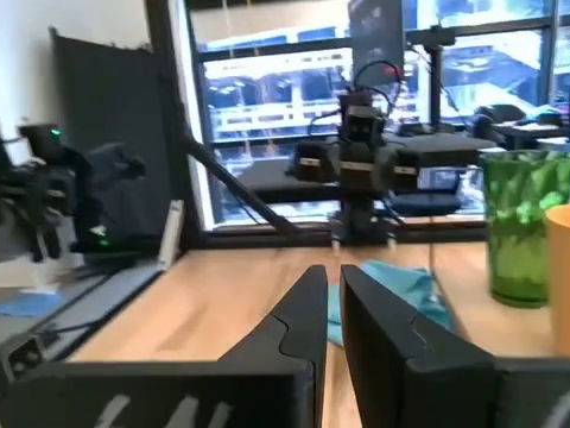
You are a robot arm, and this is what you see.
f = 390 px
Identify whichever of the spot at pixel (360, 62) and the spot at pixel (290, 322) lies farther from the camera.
the spot at pixel (360, 62)

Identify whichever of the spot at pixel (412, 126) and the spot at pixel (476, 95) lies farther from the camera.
the spot at pixel (476, 95)

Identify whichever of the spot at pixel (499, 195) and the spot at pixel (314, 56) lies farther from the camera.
the spot at pixel (314, 56)

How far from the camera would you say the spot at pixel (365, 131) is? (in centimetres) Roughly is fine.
59 centimeters

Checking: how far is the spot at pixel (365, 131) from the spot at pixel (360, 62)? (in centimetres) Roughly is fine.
102 centimeters

